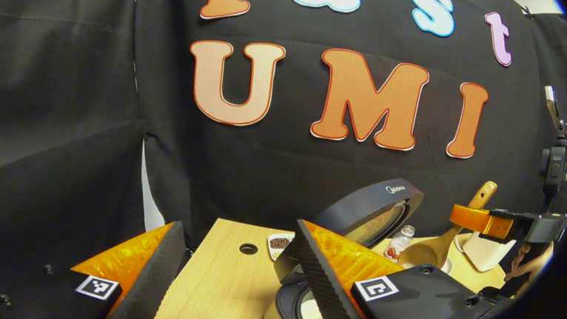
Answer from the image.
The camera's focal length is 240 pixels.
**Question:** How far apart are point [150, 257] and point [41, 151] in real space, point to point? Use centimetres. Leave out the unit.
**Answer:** 57.0

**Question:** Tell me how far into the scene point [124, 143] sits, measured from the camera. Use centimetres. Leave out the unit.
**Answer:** 67.8

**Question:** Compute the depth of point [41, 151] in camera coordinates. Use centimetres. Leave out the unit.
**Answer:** 34.5

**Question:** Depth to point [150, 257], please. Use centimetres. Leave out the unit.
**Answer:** 9.9

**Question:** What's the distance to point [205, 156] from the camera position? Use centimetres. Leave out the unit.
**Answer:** 85.4

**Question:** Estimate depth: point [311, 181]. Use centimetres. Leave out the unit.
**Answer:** 79.7

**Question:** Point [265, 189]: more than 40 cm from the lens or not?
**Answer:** yes

